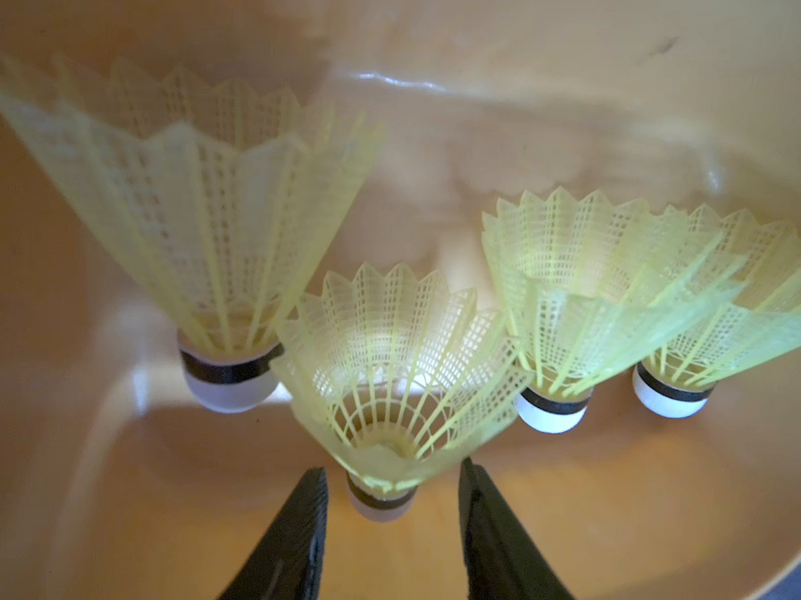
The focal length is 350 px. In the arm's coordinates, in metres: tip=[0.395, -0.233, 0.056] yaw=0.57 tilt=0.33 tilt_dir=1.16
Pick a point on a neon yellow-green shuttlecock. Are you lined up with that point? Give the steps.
Neon yellow-green shuttlecock: at (783, 272)
Where the gripper would land: (366, 403)
Offset right in the image ≈ 0.143 m
Offset up in the image ≈ 0.045 m
Image right, in the arm's axes = (cos(yaw), sin(yaw)) = (cos(0.57), sin(0.57)) = (0.842, 0.540)
Image up, in the arm's axes = (-sin(yaw), cos(yaw)) = (-0.540, 0.842)
Move = offset right * image right + offset up * image up = 0.143 * (0.842, 0.540) + 0.045 * (-0.540, 0.842) = (0.096, 0.115) m
New position = tip + move = (0.395, -0.233) + (0.096, 0.115) = (0.491, -0.118) m
Length of the move = sqrt(0.096^2 + 0.115^2) = 0.150 m
Lined up (within 0.02 m)? 0.150 >= 0.02, so no
